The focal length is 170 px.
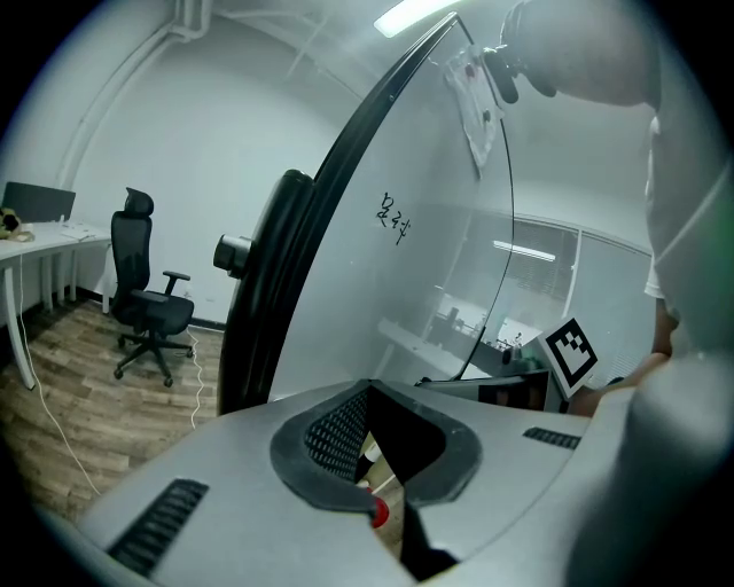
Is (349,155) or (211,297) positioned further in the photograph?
(211,297)

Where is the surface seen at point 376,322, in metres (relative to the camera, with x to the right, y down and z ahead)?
(0.012, 0.030, 0.189)

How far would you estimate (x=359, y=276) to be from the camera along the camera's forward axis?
5.89 inches

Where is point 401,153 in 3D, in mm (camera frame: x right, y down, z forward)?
(33, -131, 131)

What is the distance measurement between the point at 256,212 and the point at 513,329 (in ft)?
9.238

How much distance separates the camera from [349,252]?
0.439ft

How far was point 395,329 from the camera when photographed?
221 millimetres

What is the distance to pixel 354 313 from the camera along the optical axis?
0.161 meters

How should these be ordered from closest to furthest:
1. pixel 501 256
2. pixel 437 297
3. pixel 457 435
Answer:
pixel 457 435, pixel 437 297, pixel 501 256

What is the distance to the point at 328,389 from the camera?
0.308 feet

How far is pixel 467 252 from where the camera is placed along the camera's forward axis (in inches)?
12.57

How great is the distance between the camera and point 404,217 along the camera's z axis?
16.1cm

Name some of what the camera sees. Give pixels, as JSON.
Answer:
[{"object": "desk", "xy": [34, 241]}, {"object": "office chair", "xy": [148, 304]}]

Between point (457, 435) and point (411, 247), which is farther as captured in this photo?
point (411, 247)

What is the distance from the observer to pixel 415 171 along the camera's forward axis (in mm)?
150

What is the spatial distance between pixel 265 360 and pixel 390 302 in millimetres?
136

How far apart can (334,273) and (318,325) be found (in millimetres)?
44

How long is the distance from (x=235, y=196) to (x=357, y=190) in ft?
6.537
